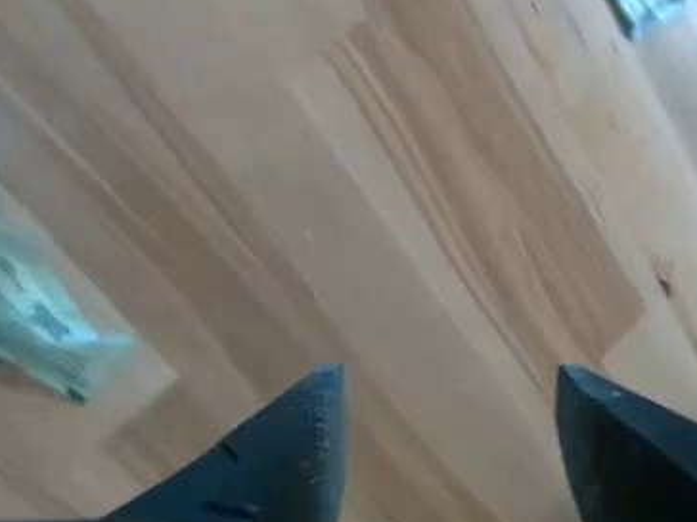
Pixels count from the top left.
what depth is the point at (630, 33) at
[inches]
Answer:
About 10.1 inches.
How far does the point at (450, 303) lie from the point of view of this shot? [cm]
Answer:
About 23.8 centimeters.
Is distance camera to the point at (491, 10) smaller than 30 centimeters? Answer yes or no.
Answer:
Yes.
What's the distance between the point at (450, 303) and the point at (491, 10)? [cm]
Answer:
About 11.2 centimeters.
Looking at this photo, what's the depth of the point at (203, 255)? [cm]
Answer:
About 20.8 centimeters.
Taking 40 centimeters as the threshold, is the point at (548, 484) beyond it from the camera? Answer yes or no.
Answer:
No.
